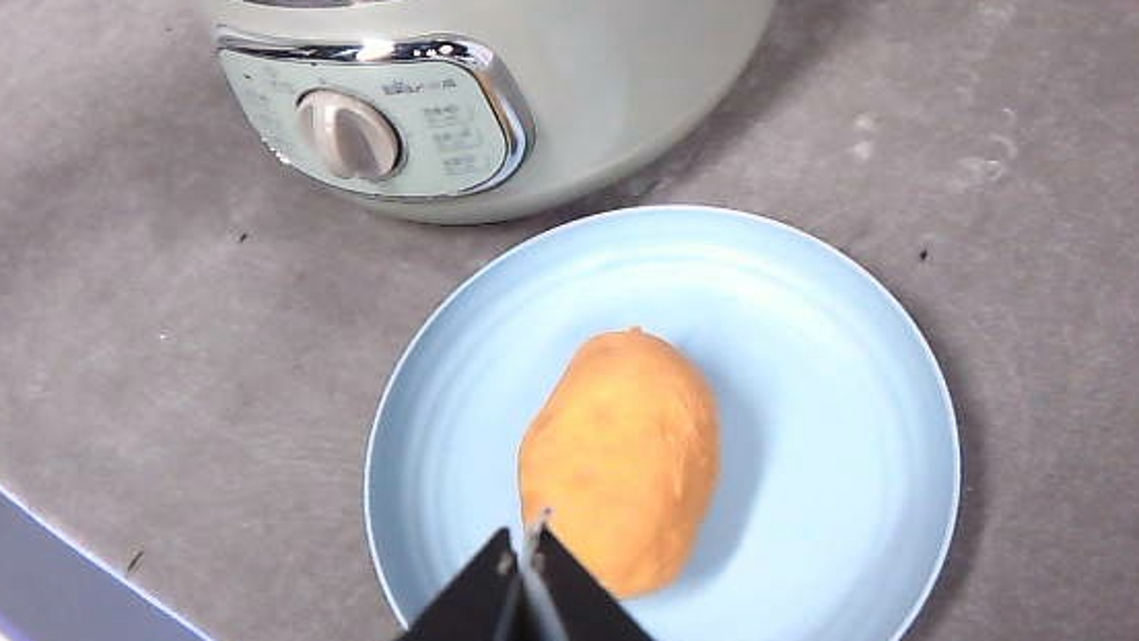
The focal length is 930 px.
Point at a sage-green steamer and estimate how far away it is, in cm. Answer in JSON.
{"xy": [631, 69], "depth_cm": 33.8}
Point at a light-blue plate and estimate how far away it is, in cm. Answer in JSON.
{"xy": [839, 398], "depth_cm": 32.9}
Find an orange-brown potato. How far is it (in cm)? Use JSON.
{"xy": [623, 456], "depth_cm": 28.7}
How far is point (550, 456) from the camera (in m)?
0.295
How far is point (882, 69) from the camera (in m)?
0.401
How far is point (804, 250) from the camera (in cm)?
34.5
